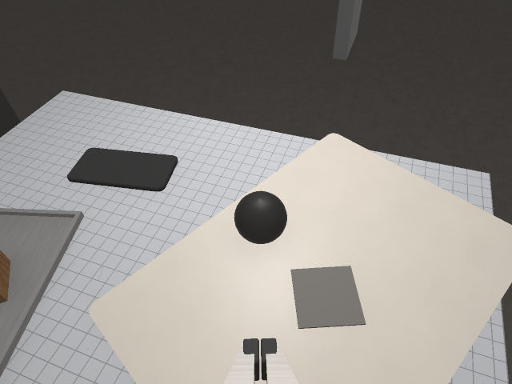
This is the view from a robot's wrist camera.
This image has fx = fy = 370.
the tile at [326, 298] left or right of hand: right
tool tip to pixel [42, 350]: 35.3cm
pixel [302, 269] forward separation from the jaw tips along the gripper's axis: 28.9cm
pixel [230, 185] forward distance from tips along the gripper's axis: 41.3cm
the ball at [260, 217] offset from the jaw tips along pointing direction: 28.4cm
